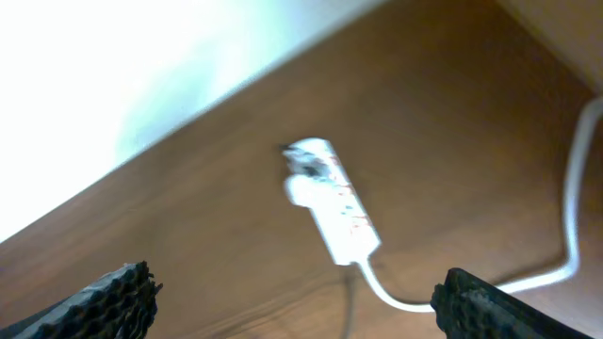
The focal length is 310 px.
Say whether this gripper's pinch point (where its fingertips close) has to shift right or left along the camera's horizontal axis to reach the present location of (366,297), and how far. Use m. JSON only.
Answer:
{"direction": "right", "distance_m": 0.098}

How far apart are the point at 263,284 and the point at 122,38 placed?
1.406ft

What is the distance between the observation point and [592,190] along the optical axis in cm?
40.1

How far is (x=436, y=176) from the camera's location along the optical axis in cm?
46.3

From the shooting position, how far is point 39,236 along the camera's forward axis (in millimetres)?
677

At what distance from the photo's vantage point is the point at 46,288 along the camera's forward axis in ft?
2.066

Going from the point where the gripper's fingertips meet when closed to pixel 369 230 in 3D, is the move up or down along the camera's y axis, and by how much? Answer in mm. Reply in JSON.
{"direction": "down", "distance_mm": 56}

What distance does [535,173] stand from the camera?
425 millimetres

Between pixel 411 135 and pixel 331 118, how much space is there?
0.139m

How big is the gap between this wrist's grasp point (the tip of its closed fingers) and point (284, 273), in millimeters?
419

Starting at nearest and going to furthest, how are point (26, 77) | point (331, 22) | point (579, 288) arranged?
point (579, 288), point (26, 77), point (331, 22)

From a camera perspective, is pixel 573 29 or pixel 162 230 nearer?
pixel 573 29

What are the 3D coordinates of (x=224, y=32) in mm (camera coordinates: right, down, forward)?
(-122, -224, 501)

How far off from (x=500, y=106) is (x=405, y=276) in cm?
29.5

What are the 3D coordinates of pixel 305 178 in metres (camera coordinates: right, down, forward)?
(0.011, 0.015, 0.467)

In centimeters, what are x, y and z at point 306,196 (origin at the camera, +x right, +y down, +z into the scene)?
(1.2, 4.2, 45.9)

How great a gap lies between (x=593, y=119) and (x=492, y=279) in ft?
0.871

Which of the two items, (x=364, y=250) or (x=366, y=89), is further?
(x=366, y=89)

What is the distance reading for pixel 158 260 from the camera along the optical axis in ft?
1.864

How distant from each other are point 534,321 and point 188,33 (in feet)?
1.724

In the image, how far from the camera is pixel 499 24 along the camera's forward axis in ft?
1.645

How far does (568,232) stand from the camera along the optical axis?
39.5 centimetres

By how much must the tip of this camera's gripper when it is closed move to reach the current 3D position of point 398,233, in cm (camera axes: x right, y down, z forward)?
(14.9, 6.2, 36.2)

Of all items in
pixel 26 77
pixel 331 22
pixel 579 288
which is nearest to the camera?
pixel 579 288

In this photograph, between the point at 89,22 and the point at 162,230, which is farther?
the point at 162,230

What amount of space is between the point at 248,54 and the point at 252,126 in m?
0.133

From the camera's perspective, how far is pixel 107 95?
505 millimetres
